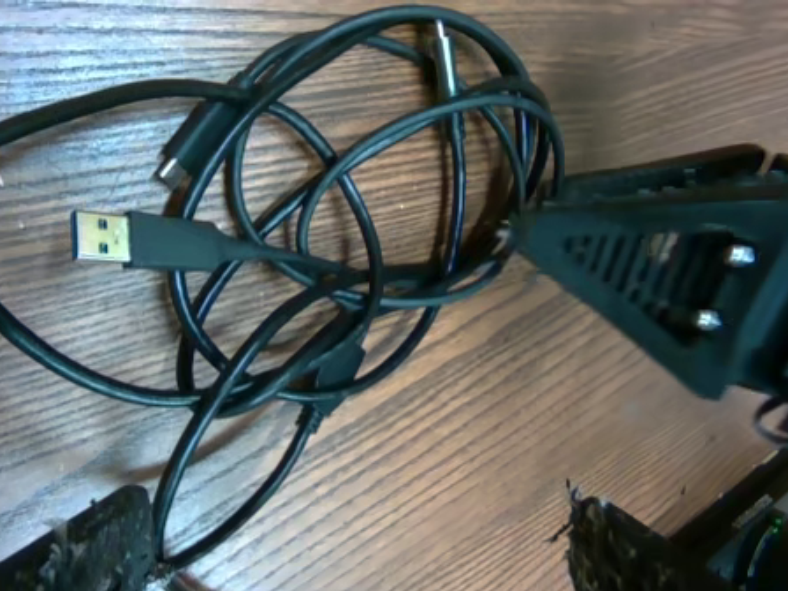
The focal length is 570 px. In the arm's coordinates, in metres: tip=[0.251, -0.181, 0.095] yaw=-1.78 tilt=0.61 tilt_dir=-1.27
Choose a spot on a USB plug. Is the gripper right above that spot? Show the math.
USB plug: pixel (115, 238)
Spot straight below the gripper: (215, 389)
Gap right in the picture ≈ -0.025 m
Gap up in the picture ≈ 0.044 m
Picture right, in the arm's axes = (cos(yaw), sin(yaw)) = (cos(-1.78), sin(-1.78)) = (-0.208, -0.978)
Picture up, in the arm's axes = (-sin(yaw), cos(yaw)) = (0.978, -0.208)
Move = gap right · picture right + gap up · picture up = -0.025 · (-0.208, -0.978) + 0.044 · (0.978, -0.208) = (0.048, 0.015) m
Goal = tip + move = (0.251, -0.181) + (0.048, 0.015) = (0.299, -0.166) m
Distance to move = √(0.048² + 0.015²) = 0.050 m
Lined up (within 0.02 m)? 0.050 ≥ 0.02, so no
